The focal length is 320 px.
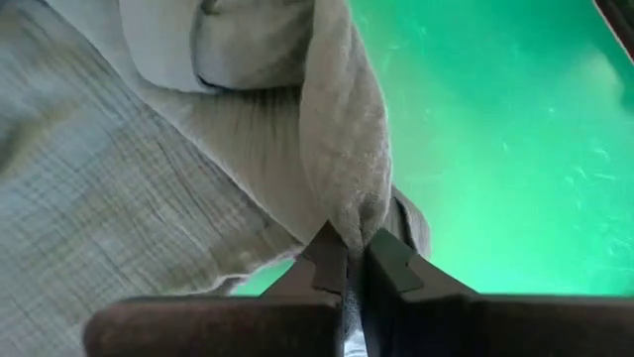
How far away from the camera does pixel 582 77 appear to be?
26.2cm

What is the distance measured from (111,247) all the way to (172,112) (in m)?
0.102

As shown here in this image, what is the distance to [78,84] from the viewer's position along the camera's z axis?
21.4 centimetres

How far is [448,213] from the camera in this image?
24.7cm

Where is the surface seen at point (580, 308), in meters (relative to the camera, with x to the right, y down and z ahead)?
(0.029, 0.014, 0.035)

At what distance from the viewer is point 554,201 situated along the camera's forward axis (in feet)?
0.840

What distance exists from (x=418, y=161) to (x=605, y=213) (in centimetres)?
16.4

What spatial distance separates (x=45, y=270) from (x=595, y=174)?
41.6 cm

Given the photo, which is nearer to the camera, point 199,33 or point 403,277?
point 403,277

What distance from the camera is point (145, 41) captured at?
18.7cm

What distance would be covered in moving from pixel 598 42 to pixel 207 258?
35.5cm

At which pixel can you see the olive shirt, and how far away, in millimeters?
(348,214), 95 millimeters

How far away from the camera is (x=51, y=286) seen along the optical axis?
210mm

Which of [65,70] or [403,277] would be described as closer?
[403,277]

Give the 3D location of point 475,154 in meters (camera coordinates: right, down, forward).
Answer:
(0.124, -0.020, 0.251)

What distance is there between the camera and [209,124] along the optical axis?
0.716ft

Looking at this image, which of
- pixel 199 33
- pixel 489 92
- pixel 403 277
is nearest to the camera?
pixel 403 277

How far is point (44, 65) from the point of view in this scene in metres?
0.209
